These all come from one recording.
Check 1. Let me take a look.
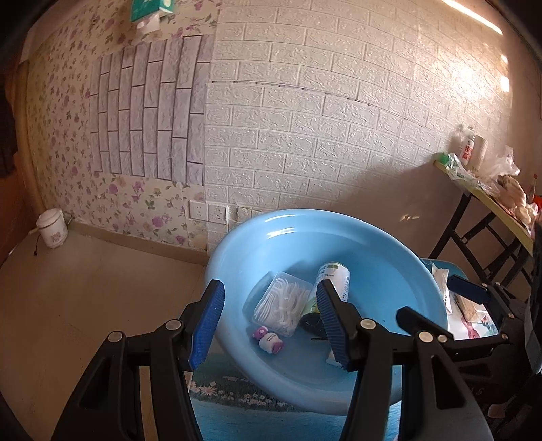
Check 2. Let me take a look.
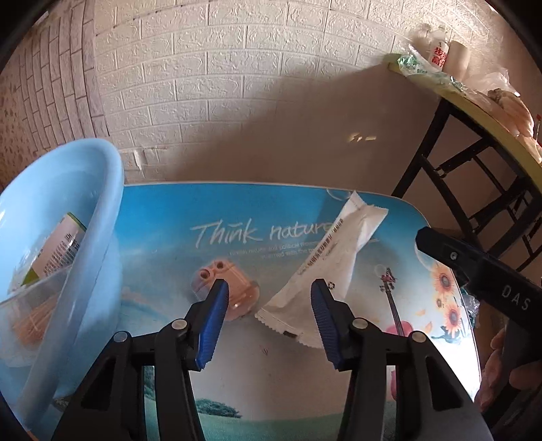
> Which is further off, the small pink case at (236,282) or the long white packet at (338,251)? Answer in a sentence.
Ranking the small pink case at (236,282) and the long white packet at (338,251) by depth, the farther comes out as the long white packet.
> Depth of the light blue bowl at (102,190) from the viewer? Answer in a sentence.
The distance from the camera to the light blue bowl at (102,190) comes out to 3.2 in.
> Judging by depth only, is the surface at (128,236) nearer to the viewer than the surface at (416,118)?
yes
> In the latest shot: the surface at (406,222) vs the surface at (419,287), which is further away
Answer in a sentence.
Between the surface at (419,287) and the surface at (406,222), the one that lies farther from the camera is the surface at (406,222).
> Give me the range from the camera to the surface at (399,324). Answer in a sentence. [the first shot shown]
From where the picture was taken, the surface at (399,324) is about 4.9 in away.
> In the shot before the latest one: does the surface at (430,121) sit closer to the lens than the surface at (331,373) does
no
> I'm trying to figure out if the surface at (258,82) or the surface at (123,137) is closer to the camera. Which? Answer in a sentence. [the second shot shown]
Between the surface at (258,82) and the surface at (123,137), the one closer to the camera is the surface at (258,82).
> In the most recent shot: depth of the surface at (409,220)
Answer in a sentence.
In camera coordinates, the surface at (409,220) has a depth of 9.4 in.
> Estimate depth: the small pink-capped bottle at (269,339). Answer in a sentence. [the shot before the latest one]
The camera depth at the small pink-capped bottle at (269,339) is 7.8 in.
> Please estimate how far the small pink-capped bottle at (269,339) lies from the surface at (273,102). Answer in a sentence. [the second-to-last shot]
The segment joining the small pink-capped bottle at (269,339) and the surface at (273,102) has a length of 25.7 in.
